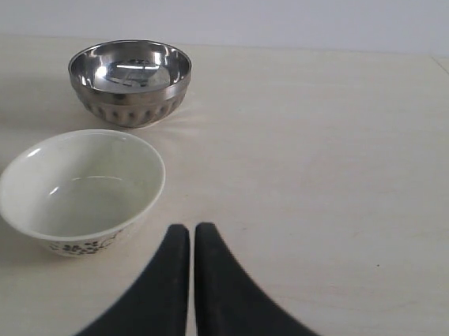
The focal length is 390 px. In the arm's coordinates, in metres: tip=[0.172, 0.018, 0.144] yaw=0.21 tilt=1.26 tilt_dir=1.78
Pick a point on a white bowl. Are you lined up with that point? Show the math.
White bowl: at (81, 188)
Going straight down, the gripper lands: below the picture
Offset right in the picture ≈ -0.100 m
Offset up in the picture ≈ 0.190 m
Picture right, in the arm's axes = (cos(yaw), sin(yaw)) = (cos(0.21), sin(0.21)) = (0.978, 0.208)
Picture up, in the arm's axes = (-sin(yaw), cos(yaw)) = (-0.208, 0.978)
Move = offset right · picture right + offset up · picture up = -0.100 · (0.978, 0.208) + 0.190 · (-0.208, 0.978) = (-0.137, 0.165) m
Goal = tip + move = (0.172, 0.018) + (-0.137, 0.165) = (0.035, 0.183) m
Distance to move = √((-0.137)² + 0.165²) = 0.214 m
Lined up (within 0.02 m)? 0.214 ≥ 0.02, so no
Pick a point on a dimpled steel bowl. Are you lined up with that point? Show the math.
Dimpled steel bowl: at (130, 80)
Going straight down, the gripper lands: below the picture
Offset right in the picture ≈ -0.072 m
Offset up in the picture ≈ 0.351 m
Picture right, in the arm's axes = (cos(yaw), sin(yaw)) = (cos(0.21), sin(0.21)) = (0.978, 0.208)
Picture up, in the arm's axes = (-sin(yaw), cos(yaw)) = (-0.208, 0.978)
Move = offset right · picture right + offset up · picture up = -0.072 · (0.978, 0.208) + 0.351 · (-0.208, 0.978) = (-0.143, 0.328) m
Goal = tip + move = (0.172, 0.018) + (-0.143, 0.328) = (0.029, 0.346) m
Distance to move = √((-0.143)² + 0.328²) = 0.358 m
Lined up (within 0.02 m)? 0.358 ≥ 0.02, so no
